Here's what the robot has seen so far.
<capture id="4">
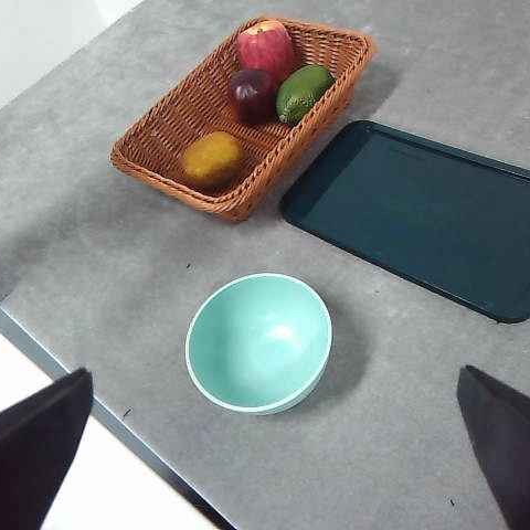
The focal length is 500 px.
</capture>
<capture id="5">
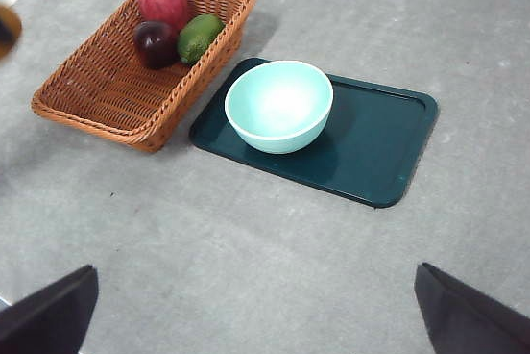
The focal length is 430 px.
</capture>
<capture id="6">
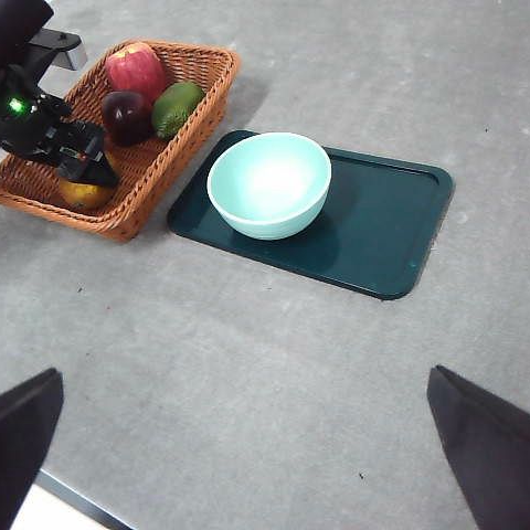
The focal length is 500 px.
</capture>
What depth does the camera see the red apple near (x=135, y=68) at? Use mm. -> 597
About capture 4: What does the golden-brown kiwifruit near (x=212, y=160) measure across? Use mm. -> 71
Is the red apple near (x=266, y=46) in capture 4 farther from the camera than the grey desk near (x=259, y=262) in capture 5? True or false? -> true
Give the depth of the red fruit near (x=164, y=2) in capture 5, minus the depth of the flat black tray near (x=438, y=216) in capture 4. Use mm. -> 112
